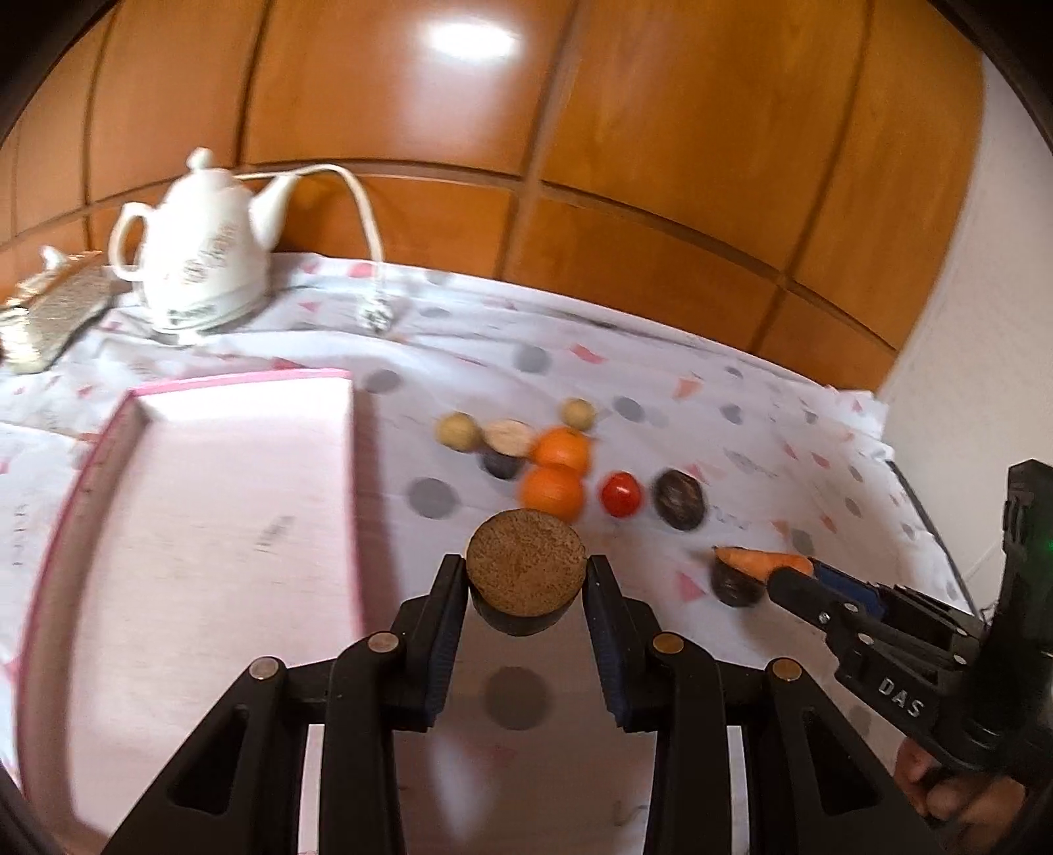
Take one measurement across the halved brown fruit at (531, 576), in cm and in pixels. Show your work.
Physical size ≈ 3.3 cm
Edges: (469, 541), (573, 599)
Size in the image = √((573 − 469)² + (599 − 541)²) = 119 px
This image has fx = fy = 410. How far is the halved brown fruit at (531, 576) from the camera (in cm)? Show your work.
Distance = focal length × physical size / size in the image = 410 × 3.3 / 119 = 11.4 cm
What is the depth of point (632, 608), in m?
0.095
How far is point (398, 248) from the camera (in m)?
0.428
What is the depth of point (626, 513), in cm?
25.3
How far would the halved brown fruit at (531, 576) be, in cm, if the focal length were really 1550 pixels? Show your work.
Distance = focal length × physical size / size in the image = 1550 × 3.3 / 119 = 43.0 cm
